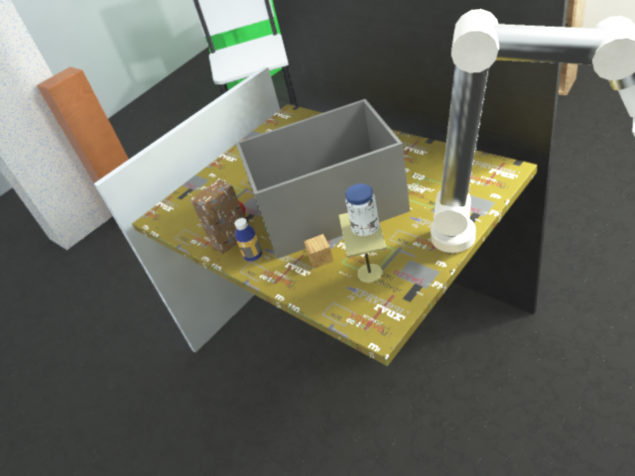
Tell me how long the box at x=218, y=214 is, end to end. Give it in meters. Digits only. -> 0.18
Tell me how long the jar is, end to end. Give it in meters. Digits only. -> 0.12
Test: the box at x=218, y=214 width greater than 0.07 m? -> yes
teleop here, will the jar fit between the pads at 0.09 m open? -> yes
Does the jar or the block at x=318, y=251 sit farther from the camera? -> block
